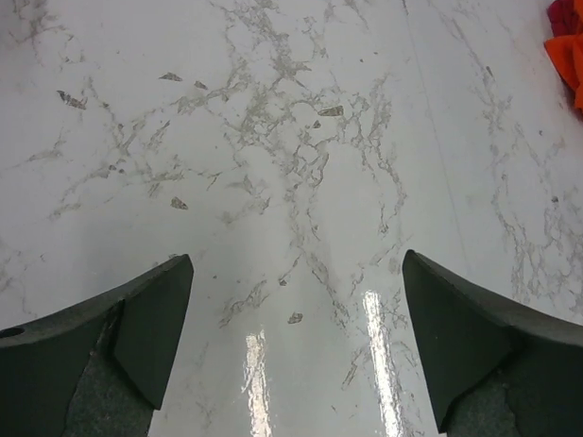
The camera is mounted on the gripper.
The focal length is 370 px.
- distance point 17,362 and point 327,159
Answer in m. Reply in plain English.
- Point 17,362 and point 327,159 are 0.249 m apart.
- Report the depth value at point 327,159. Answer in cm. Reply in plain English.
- In this image, the depth of point 327,159 is roughly 28.8 cm.
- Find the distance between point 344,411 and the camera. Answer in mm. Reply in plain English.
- The estimated depth of point 344,411 from the camera is 238 mm.
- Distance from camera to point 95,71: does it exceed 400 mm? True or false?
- false
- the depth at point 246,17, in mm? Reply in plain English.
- Point 246,17 appears at a camera distance of 295 mm.
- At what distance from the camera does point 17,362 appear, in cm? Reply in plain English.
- The camera is separated from point 17,362 by 5.9 cm.
